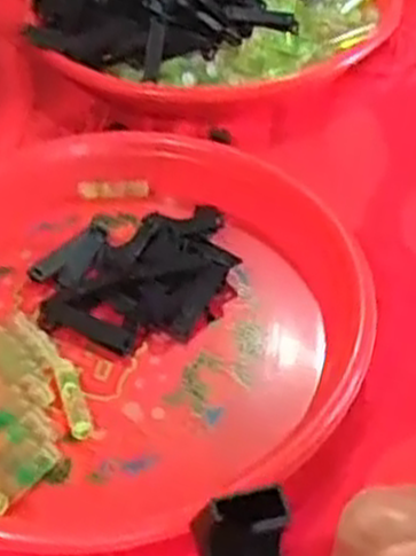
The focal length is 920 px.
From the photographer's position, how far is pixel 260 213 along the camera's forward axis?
1.608 ft

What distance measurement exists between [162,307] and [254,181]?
0.09 m

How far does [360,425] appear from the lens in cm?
40.1

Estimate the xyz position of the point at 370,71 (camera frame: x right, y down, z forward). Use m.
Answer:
(0.103, -0.131, 0.590)

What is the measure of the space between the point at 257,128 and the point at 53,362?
0.681 feet

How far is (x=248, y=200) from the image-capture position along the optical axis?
0.49 meters

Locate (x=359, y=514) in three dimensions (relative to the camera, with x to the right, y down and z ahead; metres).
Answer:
(0.038, 0.060, 0.238)

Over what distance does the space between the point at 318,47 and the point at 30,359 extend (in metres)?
0.28

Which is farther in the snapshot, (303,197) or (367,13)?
(367,13)

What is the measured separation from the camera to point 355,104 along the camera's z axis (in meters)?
0.57

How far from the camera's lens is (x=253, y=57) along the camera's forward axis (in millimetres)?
562

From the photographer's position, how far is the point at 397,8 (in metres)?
0.62

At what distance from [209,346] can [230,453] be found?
65mm

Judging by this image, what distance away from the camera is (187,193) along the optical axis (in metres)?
0.51

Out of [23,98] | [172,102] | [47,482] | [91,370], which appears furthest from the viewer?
[23,98]

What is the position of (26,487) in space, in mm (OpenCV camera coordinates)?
(-77, 89, 387)

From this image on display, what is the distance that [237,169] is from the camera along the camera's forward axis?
0.50m

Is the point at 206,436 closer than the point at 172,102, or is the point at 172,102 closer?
the point at 206,436

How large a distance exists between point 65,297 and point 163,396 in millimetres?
78

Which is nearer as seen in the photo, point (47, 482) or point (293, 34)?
point (47, 482)

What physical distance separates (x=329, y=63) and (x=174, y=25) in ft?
0.32

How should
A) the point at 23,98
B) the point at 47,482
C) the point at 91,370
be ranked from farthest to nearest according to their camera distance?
the point at 23,98, the point at 91,370, the point at 47,482

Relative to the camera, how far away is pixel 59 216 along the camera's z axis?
0.51 meters
